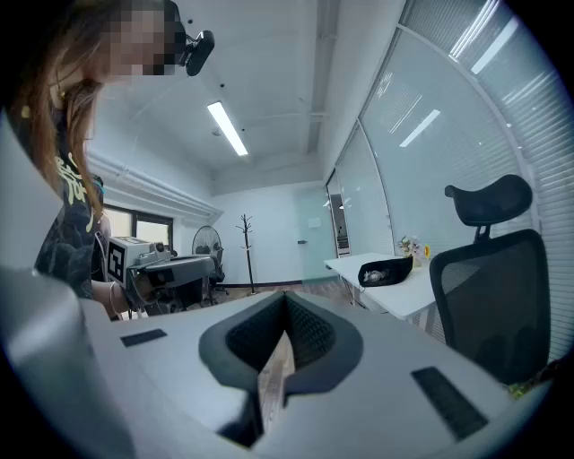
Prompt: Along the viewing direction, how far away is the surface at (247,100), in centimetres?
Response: Around 182.5 cm.

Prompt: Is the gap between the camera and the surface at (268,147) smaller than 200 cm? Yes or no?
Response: No.

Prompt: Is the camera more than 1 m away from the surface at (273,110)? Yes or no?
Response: Yes.

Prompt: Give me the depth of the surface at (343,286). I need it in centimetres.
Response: Around 251.4 cm.

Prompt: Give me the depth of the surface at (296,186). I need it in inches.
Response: Around 131.3 in.

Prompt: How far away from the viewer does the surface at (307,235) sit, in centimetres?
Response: Around 311.1 cm.

